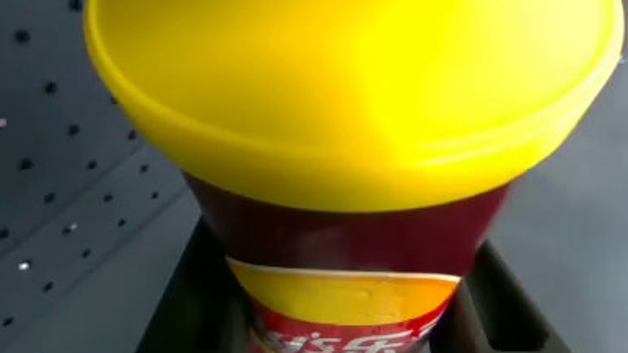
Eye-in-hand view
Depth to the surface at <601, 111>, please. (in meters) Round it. 0.35 m
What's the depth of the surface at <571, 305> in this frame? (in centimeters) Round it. 26 cm
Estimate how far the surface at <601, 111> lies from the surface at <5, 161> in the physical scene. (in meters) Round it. 0.35 m
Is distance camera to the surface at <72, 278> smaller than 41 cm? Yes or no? Yes
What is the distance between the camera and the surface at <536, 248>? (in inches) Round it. 11 in
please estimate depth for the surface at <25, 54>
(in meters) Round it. 0.22 m
